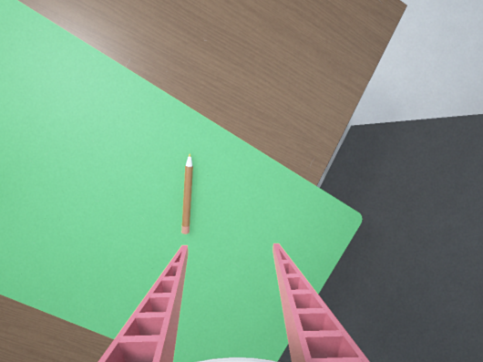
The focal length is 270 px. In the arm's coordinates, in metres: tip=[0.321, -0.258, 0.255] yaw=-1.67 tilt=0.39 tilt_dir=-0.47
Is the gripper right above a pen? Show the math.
Pen: at (187, 196)
Spot straight below the gripper: (205, 182)
Gap right in the image: about -0.025 m
Gap up in the image: about -0.017 m
Image right, in the arm's axes = (cos(yaw), sin(yaw)) = (cos(-1.67), sin(-1.67)) = (-0.099, -0.995)
Image up, in the arm's axes = (-sin(yaw), cos(yaw)) = (0.995, -0.099)
Move = gap right * image right + gap up * image up = -0.025 * (-0.099, -0.995) + (-0.017) * (0.995, -0.099) = (-0.014, 0.027) m
New position = tip + move = (0.321, -0.258) + (-0.014, 0.027) = (0.307, -0.231) m
Length of the move = sqrt((-0.014)^2 + 0.027^2) = 0.030 m
Lined up (within 0.02 m)? 0.030 >= 0.02, so no
